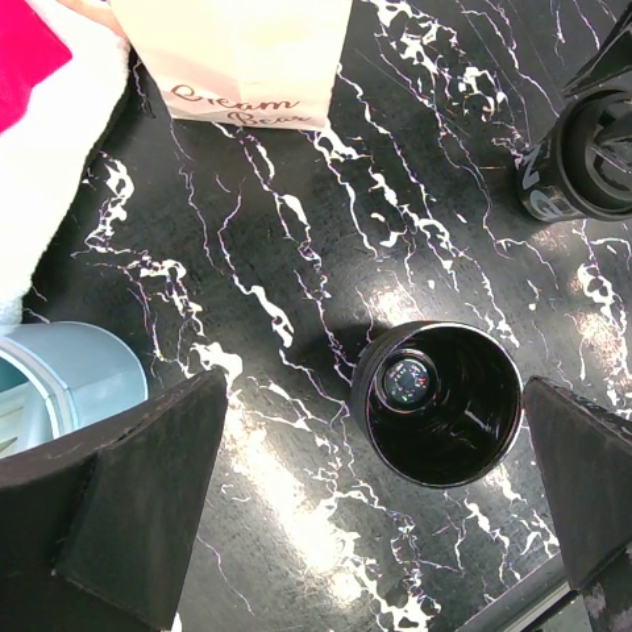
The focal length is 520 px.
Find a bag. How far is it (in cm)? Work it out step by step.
Location: (244, 62)
Edges: (145, 65), (337, 65)
Apparent span = 337 - 145 = 192 px
Physical span: about 11.1 cm
Distance from the camera = focal length * physical span / apparent span = 520 * 11.1 / 192 = 30.1 cm
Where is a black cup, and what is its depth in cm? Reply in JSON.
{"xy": [437, 387], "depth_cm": 36.5}
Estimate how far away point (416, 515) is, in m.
0.42
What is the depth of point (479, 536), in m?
0.43
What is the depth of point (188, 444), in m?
0.12
